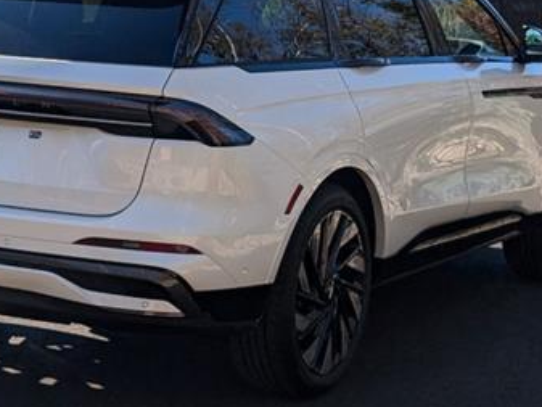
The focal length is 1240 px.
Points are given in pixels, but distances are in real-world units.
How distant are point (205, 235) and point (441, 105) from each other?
190 centimetres

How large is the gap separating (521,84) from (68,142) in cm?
312

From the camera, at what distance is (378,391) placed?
504cm

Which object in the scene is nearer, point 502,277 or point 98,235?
point 98,235

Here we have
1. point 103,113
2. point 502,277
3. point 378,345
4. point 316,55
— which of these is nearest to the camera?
point 103,113

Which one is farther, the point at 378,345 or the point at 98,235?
the point at 378,345

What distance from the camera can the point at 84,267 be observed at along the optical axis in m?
3.99

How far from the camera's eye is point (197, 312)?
4.09 meters

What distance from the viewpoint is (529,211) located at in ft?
21.9

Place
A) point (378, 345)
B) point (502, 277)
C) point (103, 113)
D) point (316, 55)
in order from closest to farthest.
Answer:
point (103, 113)
point (316, 55)
point (378, 345)
point (502, 277)

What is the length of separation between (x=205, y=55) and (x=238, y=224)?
0.59 m

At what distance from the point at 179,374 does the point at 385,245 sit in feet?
3.28

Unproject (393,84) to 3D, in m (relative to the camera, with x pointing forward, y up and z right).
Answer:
(5.19, 0.50, 0.51)

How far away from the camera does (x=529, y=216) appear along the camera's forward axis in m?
6.73

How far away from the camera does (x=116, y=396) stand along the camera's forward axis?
4753 mm

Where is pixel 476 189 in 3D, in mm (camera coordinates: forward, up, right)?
(5998, 71, 986)

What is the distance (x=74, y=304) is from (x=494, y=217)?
287 centimetres

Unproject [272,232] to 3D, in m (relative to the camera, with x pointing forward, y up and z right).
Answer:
(4.27, -0.10, 0.01)

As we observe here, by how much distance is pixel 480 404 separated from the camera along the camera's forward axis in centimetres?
497

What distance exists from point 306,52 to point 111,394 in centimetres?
151

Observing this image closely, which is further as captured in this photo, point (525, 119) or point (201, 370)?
point (525, 119)

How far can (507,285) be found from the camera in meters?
7.03

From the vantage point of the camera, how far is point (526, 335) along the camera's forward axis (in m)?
6.03
